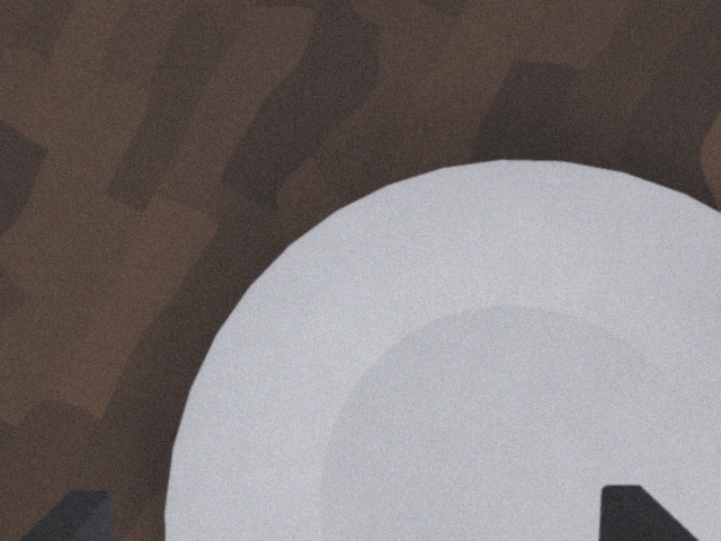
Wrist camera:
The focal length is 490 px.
<question>In the picture from the camera on the wrist, what's the up/down difference between the point at (293, 167) and the gripper's direction line? A rough figure will do.</question>
<answer>Looks like 8 centimeters up.</answer>
<question>In the picture from the camera on the wrist, what's the up/down difference between the point at (404, 55) and the gripper's direction line? A rough figure will do.</question>
<answer>Looks like 13 centimeters up.</answer>
<question>Measured only along the gripper's pointing direction, how far away from the fingertips is the plate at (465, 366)? A rough figure will do.</question>
<answer>It's 12 centimeters.</answer>
<question>Along the approach axis only, how far from the fingertips to the point at (404, 55)? A rough figure will do.</question>
<answer>About 16 centimeters.</answer>
